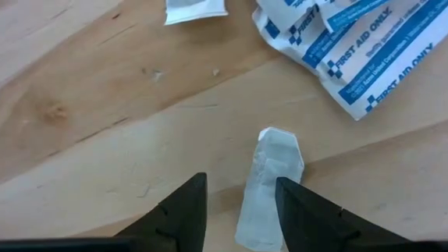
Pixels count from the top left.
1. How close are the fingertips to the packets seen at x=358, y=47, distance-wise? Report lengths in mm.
67
